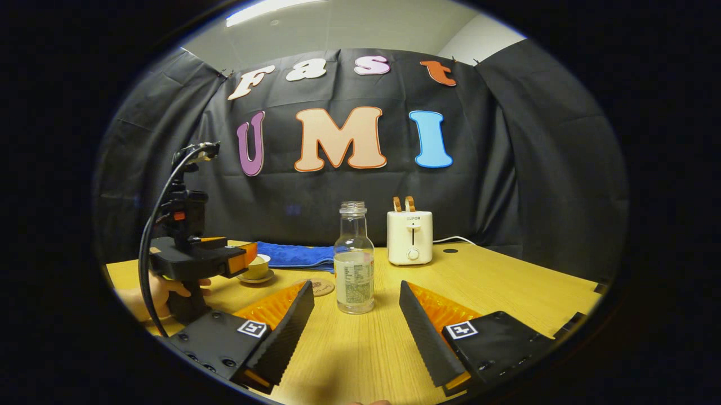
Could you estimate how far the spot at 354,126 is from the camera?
approximately 70.2 centimetres

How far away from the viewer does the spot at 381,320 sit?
approximately 22.7 centimetres

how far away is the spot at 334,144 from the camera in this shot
approximately 70.4 centimetres

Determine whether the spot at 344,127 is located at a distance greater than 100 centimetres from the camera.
no

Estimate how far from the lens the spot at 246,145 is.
approximately 69.8 centimetres

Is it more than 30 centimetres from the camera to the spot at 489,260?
yes

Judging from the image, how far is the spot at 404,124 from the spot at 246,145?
approximately 75.8 centimetres

